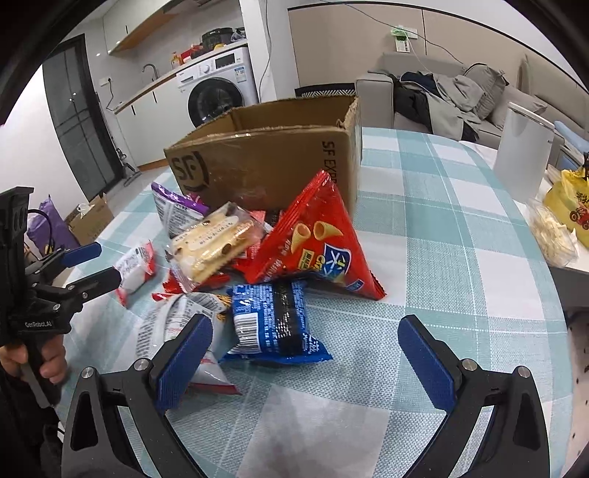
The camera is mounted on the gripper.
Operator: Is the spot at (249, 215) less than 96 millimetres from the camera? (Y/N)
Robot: N
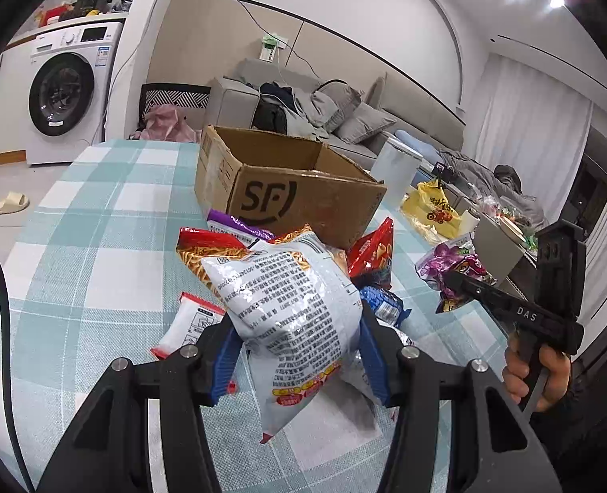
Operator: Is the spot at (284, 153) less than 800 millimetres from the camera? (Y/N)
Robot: Y
